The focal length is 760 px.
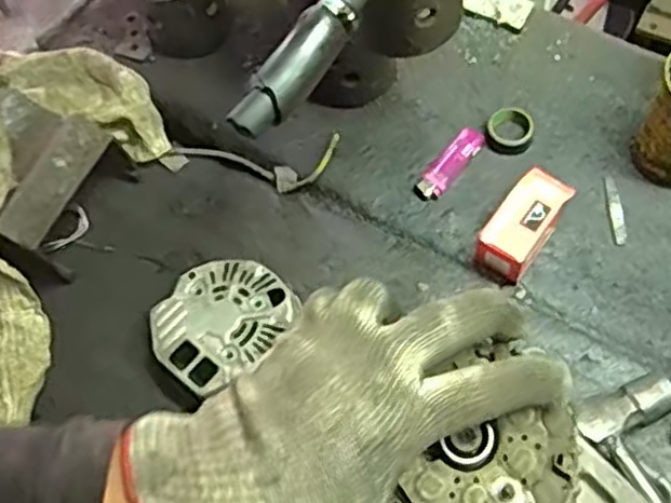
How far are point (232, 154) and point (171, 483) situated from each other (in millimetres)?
453

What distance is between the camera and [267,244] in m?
0.67

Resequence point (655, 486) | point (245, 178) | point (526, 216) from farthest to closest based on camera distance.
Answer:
1. point (245, 178)
2. point (526, 216)
3. point (655, 486)

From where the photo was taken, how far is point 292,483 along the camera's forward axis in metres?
0.30

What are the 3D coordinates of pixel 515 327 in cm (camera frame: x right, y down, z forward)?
(8.4, 3.5, 34.6)

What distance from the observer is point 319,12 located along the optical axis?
1.461ft

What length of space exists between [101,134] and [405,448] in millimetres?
443

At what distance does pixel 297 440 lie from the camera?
305 millimetres

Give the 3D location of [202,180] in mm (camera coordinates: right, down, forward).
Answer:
(-121, -66, 714)

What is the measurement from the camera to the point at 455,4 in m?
0.51

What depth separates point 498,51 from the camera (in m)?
0.72

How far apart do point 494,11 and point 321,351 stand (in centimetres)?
51.4

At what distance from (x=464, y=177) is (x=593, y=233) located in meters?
0.12

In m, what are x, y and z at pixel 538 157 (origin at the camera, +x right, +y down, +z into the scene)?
(0.185, -0.086, 0.669)

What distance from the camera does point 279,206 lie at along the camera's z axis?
2.221 feet

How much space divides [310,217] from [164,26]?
235mm

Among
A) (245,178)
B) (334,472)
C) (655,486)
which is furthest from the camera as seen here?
(245,178)

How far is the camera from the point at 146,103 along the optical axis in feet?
2.28

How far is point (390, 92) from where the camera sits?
27.89 inches

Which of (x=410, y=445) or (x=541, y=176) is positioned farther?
(x=541, y=176)

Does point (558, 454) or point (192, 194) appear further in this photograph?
point (192, 194)

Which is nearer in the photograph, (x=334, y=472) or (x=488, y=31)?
(x=334, y=472)

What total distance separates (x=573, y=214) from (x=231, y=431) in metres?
0.42
